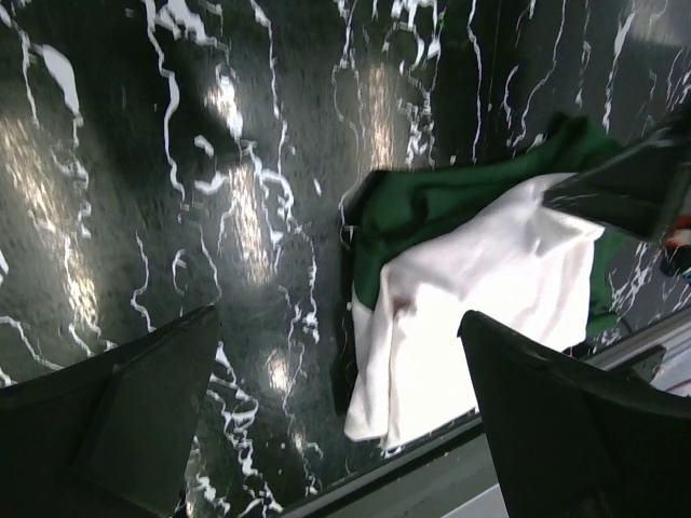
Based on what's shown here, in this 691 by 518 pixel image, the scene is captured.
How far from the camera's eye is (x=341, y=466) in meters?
0.39

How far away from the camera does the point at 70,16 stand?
0.565ft

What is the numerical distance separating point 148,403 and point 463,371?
294 millimetres

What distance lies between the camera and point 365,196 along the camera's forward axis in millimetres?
274

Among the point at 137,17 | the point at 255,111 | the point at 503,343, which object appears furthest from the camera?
the point at 255,111

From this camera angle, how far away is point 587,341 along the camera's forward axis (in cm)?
50.4

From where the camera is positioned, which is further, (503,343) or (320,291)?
(320,291)

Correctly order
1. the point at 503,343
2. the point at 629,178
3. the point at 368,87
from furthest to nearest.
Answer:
1. the point at 629,178
2. the point at 368,87
3. the point at 503,343

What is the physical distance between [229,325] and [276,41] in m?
0.17

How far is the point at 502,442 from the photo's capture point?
112mm

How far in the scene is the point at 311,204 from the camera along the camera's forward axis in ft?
0.85

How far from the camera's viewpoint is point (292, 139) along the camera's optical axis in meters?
0.24

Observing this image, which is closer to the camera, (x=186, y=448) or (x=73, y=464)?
(x=73, y=464)

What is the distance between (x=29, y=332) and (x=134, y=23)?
0.533 ft

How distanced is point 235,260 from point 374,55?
0.14 meters

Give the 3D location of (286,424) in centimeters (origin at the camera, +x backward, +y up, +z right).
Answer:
(-33.1, -12.8, -4.8)

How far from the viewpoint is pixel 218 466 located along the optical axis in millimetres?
318

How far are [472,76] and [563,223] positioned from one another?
5.42 inches

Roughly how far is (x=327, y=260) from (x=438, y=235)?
75mm

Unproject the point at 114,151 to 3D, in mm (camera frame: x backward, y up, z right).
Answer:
(-200, 53, -111)

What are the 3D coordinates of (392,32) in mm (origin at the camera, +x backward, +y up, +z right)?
(-236, 130, 26)

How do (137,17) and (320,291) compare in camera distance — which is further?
(320,291)

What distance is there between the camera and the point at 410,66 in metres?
0.25
